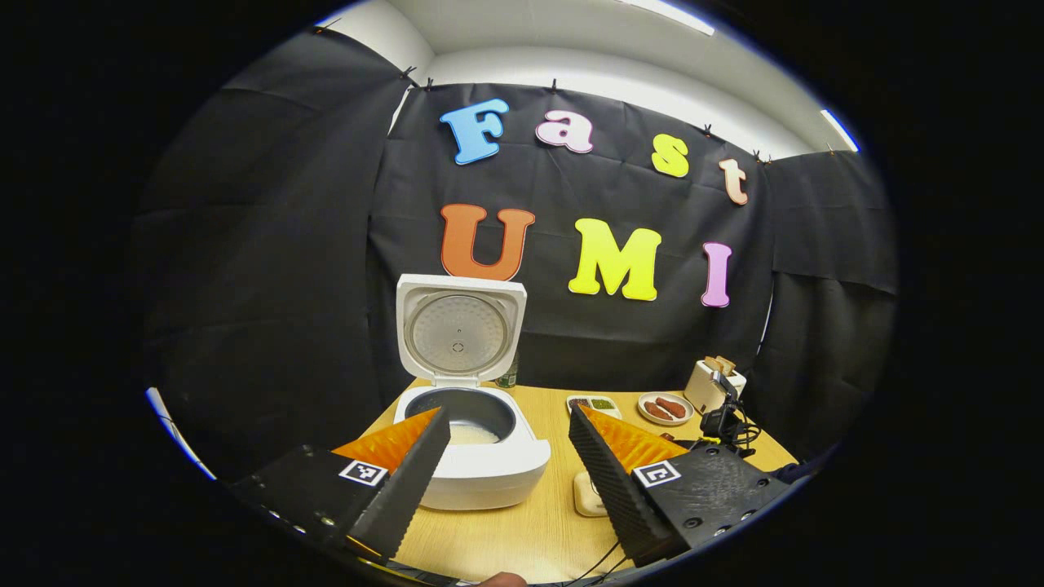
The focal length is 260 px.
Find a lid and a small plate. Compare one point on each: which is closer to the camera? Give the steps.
Lid: pixel (458, 312), depth ~ 43.3 cm
Small plate: pixel (650, 396), depth ~ 70.6 cm
Compare the depths: 43.3 < 70.6
Closer to the camera: lid
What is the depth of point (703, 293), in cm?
81.1
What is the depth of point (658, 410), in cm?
62.0
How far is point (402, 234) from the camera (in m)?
0.776
